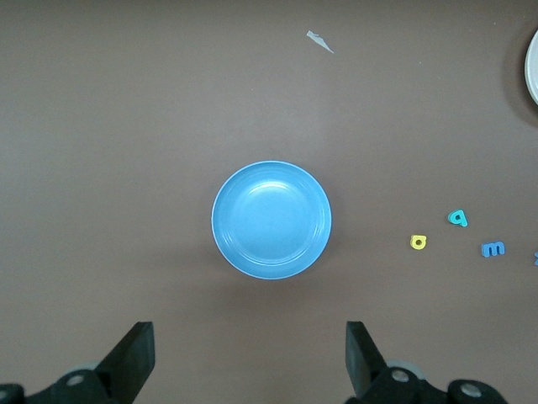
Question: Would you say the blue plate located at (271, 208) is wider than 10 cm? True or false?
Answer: True.

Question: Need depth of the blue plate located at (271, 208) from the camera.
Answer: 21.8 in.

